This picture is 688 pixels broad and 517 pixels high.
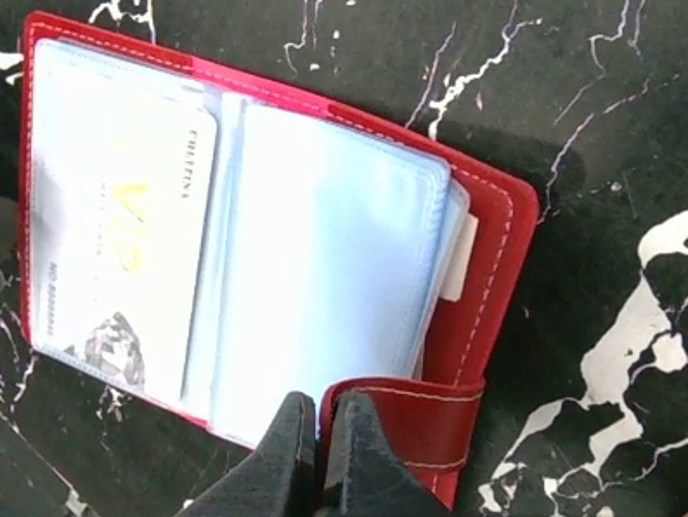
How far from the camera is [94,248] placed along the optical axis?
8.47 inches

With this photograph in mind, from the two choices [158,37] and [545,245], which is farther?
[158,37]

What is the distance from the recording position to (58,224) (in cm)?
22.0

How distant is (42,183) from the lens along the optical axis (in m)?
0.219

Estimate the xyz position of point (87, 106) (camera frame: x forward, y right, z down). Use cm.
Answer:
(20.4, -6.8, -4.0)

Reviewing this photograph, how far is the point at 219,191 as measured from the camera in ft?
0.621

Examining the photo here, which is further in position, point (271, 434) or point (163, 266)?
point (163, 266)

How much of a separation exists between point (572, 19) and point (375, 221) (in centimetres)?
5.7

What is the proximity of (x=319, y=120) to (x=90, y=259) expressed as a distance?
8.5 cm

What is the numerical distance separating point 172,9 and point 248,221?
0.057 meters

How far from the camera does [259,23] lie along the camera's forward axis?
18.3 centimetres

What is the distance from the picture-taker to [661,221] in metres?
0.146

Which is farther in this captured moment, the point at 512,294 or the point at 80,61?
the point at 80,61

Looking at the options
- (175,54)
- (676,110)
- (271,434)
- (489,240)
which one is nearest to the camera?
(271,434)

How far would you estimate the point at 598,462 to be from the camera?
0.165 metres

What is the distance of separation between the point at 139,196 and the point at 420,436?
9.9 centimetres

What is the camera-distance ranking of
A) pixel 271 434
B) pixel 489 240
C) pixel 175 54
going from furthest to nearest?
pixel 175 54 > pixel 489 240 > pixel 271 434

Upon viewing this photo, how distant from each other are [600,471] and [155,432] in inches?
5.58

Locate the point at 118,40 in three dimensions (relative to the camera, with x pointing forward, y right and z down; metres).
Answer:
(0.206, -0.060, -0.057)

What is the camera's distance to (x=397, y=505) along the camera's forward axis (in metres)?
0.084

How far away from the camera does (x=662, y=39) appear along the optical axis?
0.139m

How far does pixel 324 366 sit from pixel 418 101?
0.218ft

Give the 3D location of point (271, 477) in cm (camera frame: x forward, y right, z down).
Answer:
(9.4, -0.9, 2.8)
